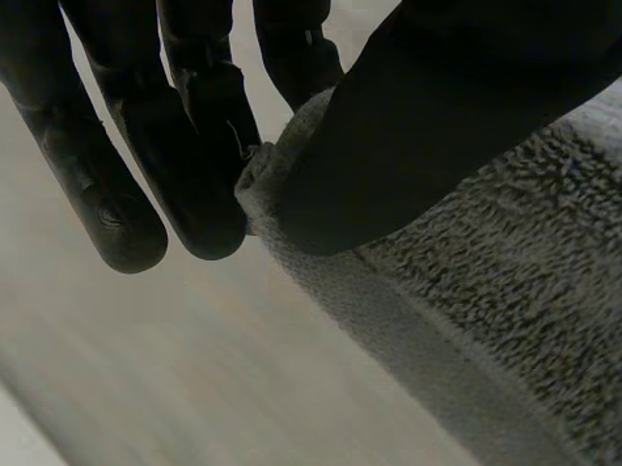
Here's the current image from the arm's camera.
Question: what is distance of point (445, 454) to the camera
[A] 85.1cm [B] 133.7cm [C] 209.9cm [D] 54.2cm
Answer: [D]

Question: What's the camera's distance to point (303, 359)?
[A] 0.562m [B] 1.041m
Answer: [A]

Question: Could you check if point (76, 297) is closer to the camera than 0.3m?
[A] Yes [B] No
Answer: [B]

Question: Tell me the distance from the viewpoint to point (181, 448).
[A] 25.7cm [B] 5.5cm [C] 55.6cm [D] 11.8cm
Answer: [C]

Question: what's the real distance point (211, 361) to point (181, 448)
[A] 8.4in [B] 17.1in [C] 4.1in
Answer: [C]

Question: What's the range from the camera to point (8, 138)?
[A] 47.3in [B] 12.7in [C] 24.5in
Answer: [C]

